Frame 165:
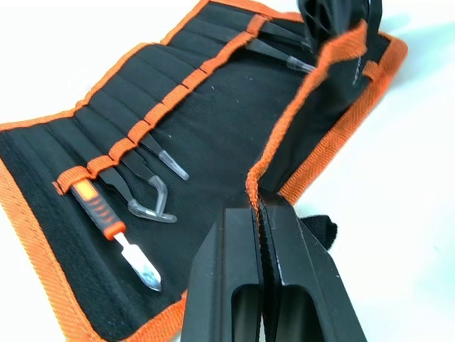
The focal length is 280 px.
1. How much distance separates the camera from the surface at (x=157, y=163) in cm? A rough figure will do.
14 centimetres.
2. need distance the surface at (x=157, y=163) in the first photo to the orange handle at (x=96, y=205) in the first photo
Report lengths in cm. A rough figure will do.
The distance is about 4 centimetres.
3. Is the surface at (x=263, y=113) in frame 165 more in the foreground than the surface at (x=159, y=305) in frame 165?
no
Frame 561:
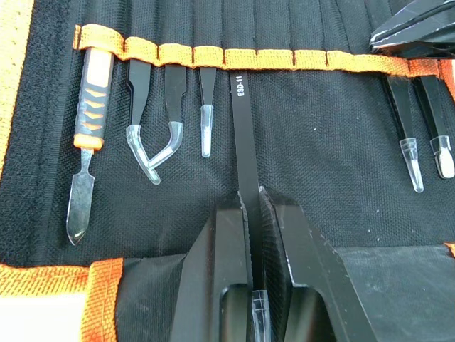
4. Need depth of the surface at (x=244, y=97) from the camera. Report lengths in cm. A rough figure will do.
About 12 centimetres.
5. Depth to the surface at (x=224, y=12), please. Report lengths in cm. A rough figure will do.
About 13 centimetres.
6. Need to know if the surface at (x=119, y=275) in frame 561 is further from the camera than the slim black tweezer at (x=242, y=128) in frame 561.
no
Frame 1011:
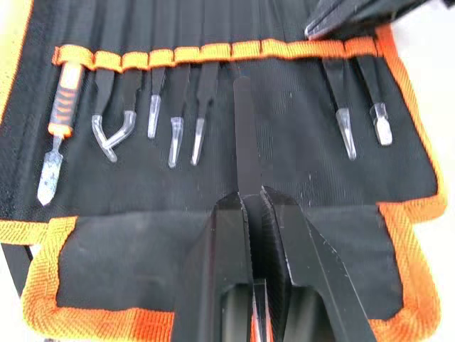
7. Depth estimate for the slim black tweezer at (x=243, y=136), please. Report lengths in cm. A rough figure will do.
About 11 centimetres from the camera.
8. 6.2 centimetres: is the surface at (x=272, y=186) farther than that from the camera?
yes
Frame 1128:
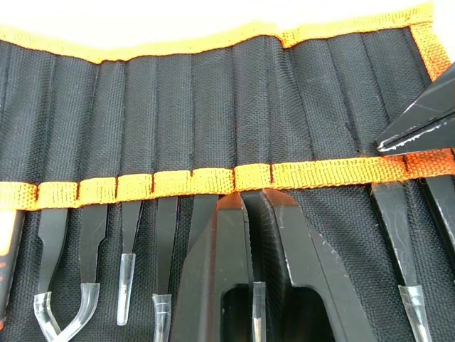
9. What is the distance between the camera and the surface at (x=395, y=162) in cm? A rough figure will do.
Somewhere near 10 centimetres.
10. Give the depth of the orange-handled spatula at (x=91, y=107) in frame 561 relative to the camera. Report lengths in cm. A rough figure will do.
10 centimetres.
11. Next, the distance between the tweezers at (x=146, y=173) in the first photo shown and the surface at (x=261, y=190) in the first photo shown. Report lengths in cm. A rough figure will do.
~7 centimetres
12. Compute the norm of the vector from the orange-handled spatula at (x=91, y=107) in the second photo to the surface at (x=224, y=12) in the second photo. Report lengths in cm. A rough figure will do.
They're about 8 centimetres apart.
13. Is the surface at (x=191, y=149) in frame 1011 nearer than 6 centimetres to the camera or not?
no
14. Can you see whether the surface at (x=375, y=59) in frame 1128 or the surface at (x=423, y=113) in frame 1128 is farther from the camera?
That would be the surface at (x=375, y=59) in frame 1128.
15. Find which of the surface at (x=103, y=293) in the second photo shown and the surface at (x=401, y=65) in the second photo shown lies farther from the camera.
The surface at (x=401, y=65) in the second photo shown is farther.
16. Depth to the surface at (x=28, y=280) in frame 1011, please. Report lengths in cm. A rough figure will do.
Close to 11 centimetres.
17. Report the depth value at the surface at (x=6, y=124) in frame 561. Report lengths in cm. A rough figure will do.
9 centimetres, roughly.
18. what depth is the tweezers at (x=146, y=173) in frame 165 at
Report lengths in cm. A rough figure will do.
Estimated at 14 centimetres.
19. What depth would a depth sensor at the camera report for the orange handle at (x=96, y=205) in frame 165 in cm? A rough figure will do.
It's about 13 centimetres away.
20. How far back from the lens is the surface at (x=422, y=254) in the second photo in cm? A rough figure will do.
About 11 centimetres.
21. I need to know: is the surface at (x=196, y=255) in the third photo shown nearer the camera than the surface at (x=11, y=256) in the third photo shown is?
yes
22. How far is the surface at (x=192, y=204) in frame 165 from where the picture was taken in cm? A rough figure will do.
About 13 centimetres.
